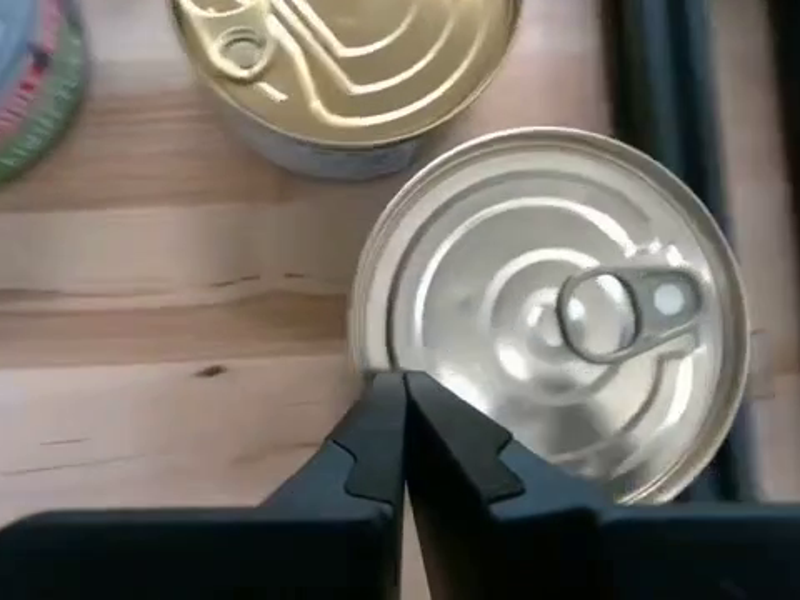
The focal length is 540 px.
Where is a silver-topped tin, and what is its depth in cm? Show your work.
Position in the image: (549, 290)
Endpoints: (390, 204), (742, 385)
Apparent size = √((742 − 390)² + (385 − 204)²) = 396 px
Physical size ≈ 8.6 cm
Distance = focal length × physical size ÷ apparent size = 540 × 8.6 ÷ 396 = 11.7 cm
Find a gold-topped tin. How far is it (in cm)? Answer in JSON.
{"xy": [340, 75], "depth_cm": 13.0}
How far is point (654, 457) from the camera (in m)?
0.115
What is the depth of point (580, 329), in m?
0.118
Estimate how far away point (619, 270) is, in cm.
11.7
